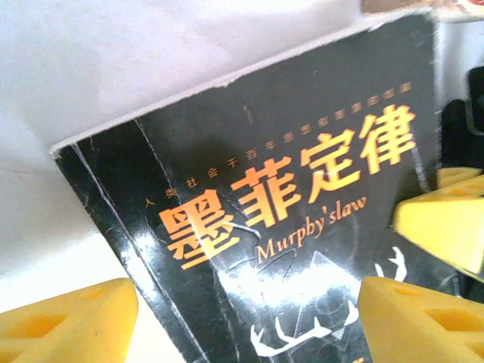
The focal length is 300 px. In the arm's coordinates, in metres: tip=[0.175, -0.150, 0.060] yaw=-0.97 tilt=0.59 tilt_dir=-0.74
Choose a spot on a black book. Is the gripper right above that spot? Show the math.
Black book: at (272, 227)
Spot straight below the gripper: (205, 249)
Offset right in the picture ≈ 0.028 m
Offset up in the picture ≈ 0.004 m
Picture right, in the arm's axes = (cos(yaw), sin(yaw)) = (cos(-0.97), sin(-0.97)) = (0.565, -0.825)
Picture up, in the arm's axes = (-sin(yaw), cos(yaw)) = (0.825, 0.565)
Move = offset right × picture right + offset up × picture up = 0.028 × (0.565, -0.825) + 0.004 × (0.825, 0.565) = (0.019, -0.021) m
Goal = tip + move = (0.175, -0.150) + (0.019, -0.021) = (0.194, -0.171) m
Length of the move = √(0.019² + (-0.021)²) = 0.028 m
Lined up (within 0.02 m)? 0.028 ≥ 0.02, so no
